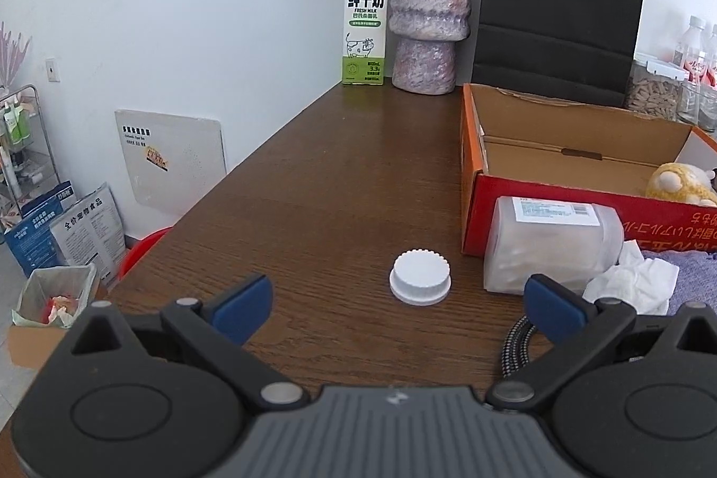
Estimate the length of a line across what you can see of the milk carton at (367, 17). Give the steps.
Real span ≈ 7.1 cm
Opposite edges: (343, 16), (386, 18)
Apparent span = √((386 − 343)² + (18 − 16)²) = 43 px
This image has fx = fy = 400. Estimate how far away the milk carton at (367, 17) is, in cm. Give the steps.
Distance from the camera = focal length × real span ÷ apparent span = 400 × 7.1 ÷ 43 = 66.0 cm
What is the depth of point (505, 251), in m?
0.24
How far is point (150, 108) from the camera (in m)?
0.92
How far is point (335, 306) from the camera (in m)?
0.25
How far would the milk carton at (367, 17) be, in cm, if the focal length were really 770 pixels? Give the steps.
Distance from the camera = focal length × real span ÷ apparent span = 770 × 7.1 ÷ 43 = 127.1 cm
